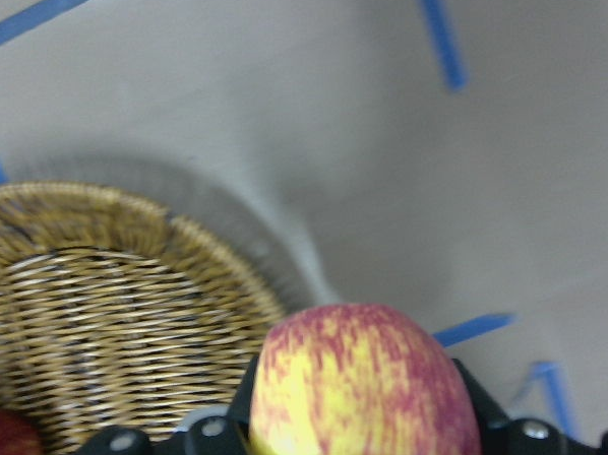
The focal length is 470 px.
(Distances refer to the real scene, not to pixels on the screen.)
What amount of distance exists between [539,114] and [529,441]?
0.181 metres

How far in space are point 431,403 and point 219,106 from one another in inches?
7.32

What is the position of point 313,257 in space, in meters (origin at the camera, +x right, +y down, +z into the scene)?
(0.005, 0.016, 0.249)

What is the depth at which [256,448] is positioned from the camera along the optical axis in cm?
10.6

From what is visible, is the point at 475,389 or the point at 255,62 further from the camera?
the point at 255,62

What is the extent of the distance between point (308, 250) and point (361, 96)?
0.274 feet

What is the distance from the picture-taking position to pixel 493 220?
243 mm

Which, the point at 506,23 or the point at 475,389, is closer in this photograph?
the point at 475,389

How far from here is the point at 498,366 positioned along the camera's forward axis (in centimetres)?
25.3

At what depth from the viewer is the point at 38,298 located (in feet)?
0.814

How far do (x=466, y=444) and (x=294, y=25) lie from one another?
204mm

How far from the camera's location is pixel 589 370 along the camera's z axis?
0.251m

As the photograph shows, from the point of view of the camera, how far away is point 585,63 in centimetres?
23.2

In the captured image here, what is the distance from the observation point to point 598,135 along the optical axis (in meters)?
0.236

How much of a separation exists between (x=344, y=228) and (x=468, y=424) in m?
0.145

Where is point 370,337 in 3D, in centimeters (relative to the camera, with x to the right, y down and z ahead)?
(1.6, 2.7, 11.3)

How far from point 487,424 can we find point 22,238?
230 millimetres

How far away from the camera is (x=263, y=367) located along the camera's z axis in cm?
11.7

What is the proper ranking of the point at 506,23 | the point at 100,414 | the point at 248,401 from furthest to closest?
1. the point at 100,414
2. the point at 506,23
3. the point at 248,401

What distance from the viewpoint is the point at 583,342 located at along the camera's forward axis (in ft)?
0.819

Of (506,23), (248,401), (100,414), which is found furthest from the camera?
(100,414)

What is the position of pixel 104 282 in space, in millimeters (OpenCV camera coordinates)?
(-105, 29, 249)
